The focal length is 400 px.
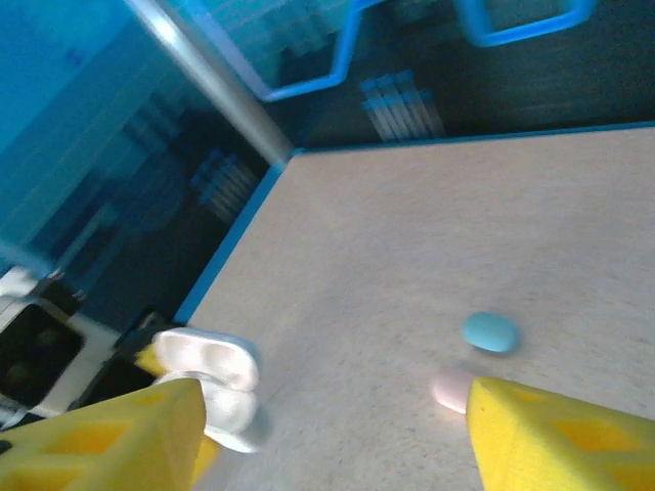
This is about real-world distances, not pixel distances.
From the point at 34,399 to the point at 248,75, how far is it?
0.78 metres

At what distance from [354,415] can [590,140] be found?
47.6 centimetres

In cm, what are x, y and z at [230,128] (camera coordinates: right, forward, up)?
(-22.6, 92.2, 28.0)

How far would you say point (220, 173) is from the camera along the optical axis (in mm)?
914

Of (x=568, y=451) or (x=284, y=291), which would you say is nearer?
(x=568, y=451)

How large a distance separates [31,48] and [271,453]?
0.73 metres

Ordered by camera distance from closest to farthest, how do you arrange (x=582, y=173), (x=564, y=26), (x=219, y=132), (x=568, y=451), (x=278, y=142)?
1. (x=568, y=451)
2. (x=564, y=26)
3. (x=582, y=173)
4. (x=219, y=132)
5. (x=278, y=142)

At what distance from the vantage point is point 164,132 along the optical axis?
0.81m

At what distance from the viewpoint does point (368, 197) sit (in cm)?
71.7

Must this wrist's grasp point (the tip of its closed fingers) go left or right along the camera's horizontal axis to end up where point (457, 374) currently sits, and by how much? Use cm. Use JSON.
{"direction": "right", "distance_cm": 13.8}

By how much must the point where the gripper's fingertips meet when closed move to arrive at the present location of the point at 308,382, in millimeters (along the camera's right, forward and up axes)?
(-30, 469, -151)

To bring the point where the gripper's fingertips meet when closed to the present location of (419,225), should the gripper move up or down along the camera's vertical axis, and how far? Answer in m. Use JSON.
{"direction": "up", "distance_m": 0.072}

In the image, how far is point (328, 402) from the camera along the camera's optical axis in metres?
0.53

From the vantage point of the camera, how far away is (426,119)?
0.70m

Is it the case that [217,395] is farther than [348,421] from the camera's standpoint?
No

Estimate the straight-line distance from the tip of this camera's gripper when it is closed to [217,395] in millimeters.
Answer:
104

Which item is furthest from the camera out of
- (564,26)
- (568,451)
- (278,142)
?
(278,142)

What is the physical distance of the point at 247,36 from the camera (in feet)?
2.41

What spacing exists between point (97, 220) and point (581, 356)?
0.78 m

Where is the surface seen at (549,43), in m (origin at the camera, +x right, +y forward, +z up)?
(0.274, 0.494, 0.257)

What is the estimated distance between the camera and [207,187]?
89.4cm

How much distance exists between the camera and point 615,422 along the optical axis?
67mm

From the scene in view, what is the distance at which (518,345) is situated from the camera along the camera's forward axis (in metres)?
0.43

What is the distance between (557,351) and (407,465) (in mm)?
199

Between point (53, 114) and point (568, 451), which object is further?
point (53, 114)

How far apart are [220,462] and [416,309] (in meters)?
0.35

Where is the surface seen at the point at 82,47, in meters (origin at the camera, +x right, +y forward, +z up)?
(-0.431, 0.693, 0.354)
